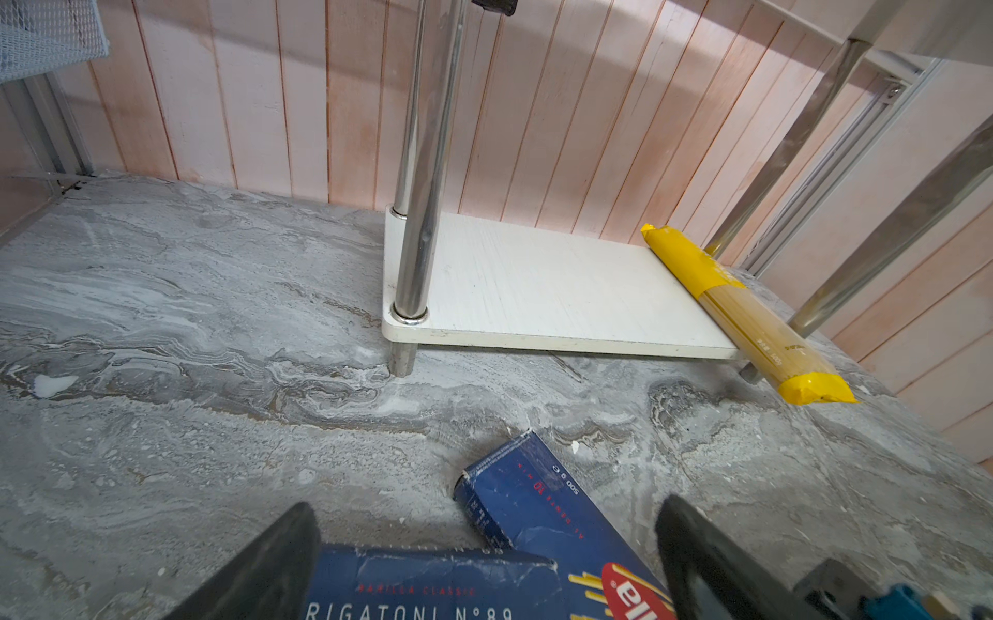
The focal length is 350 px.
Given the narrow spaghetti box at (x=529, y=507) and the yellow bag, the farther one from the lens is the yellow bag.
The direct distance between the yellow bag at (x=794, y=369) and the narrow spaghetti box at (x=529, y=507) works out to thirty centimetres.
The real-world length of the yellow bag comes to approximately thirty centimetres.
